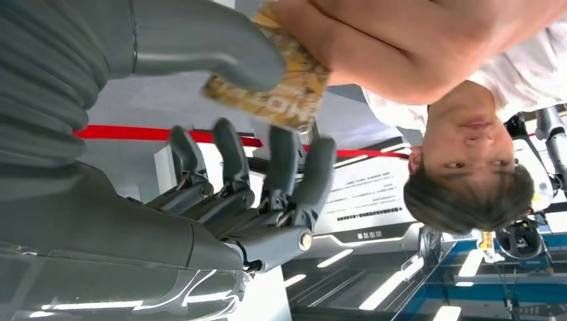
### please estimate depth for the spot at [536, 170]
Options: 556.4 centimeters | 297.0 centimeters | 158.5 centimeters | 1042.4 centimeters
158.5 centimeters

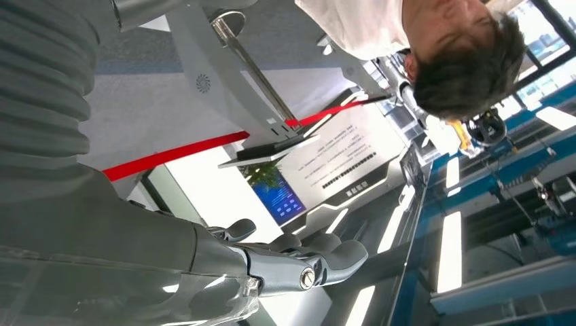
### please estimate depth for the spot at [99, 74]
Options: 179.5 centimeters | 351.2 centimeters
179.5 centimeters

